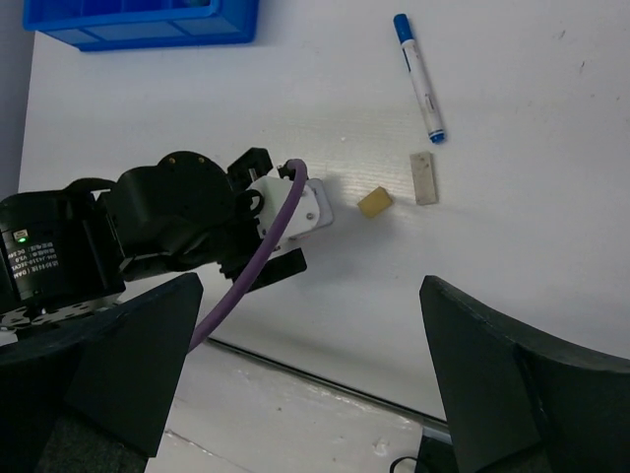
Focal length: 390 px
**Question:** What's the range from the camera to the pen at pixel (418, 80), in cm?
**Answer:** 40.1 cm

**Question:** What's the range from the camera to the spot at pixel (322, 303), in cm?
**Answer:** 45.7 cm

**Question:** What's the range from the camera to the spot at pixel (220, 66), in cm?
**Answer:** 51.4 cm

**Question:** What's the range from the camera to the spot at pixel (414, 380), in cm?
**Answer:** 41.5 cm

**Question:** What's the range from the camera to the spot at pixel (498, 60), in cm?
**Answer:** 38.0 cm

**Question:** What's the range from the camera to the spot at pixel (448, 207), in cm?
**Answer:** 40.0 cm

